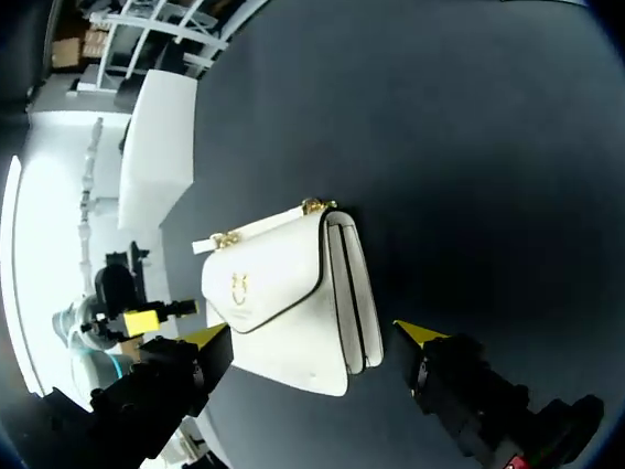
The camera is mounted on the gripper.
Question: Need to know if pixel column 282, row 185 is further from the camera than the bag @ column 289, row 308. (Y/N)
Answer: Y

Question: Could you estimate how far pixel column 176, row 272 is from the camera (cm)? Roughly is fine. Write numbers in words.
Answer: Fifty-one centimetres

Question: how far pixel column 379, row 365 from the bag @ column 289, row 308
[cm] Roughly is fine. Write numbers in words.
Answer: Ten centimetres

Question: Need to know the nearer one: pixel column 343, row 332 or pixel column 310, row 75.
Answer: Pixel column 343, row 332

